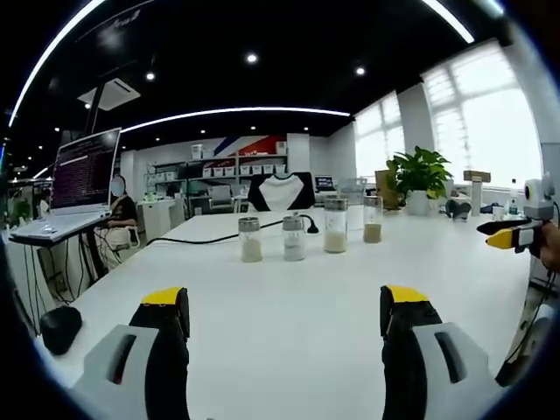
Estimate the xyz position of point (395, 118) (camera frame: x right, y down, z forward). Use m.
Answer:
(1.945, -1.606, 2.577)

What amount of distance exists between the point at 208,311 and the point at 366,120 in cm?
432.4

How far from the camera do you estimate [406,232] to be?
0.522 metres

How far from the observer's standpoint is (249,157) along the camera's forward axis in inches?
195.35

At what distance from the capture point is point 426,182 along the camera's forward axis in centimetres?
71.7

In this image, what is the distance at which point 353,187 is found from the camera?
8.107ft

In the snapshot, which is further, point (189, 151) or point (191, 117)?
point (189, 151)

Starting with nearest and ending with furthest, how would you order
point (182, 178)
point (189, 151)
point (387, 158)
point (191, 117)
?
point (387, 158) < point (182, 178) < point (191, 117) < point (189, 151)

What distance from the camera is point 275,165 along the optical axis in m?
5.048

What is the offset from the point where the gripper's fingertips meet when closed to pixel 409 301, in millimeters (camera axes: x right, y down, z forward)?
(68, -2, -53)

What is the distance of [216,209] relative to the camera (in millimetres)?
4578

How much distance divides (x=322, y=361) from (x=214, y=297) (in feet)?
0.589

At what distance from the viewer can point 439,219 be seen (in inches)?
25.62

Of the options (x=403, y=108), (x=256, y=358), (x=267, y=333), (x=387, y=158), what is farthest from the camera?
(x=387, y=158)

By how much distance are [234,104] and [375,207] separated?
4202 millimetres

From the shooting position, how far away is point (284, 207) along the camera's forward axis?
125.0 centimetres

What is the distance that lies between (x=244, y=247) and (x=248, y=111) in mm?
4644

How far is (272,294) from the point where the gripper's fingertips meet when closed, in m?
0.149

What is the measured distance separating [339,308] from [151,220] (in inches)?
135.47

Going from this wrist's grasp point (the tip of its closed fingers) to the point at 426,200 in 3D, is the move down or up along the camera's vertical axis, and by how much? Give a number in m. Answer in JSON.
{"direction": "up", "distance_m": 0.090}

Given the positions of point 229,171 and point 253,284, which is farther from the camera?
point 229,171

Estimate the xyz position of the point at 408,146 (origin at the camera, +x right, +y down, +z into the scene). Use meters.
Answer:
(1.973, -1.002, 2.375)

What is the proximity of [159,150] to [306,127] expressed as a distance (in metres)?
4.550

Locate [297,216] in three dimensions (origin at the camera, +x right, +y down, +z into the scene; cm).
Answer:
(2.3, 1.7, 38.9)

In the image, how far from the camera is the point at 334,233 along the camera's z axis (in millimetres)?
398

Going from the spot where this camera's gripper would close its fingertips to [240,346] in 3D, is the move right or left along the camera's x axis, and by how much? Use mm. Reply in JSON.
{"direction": "left", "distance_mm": 44}

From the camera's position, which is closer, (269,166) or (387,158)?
(387,158)
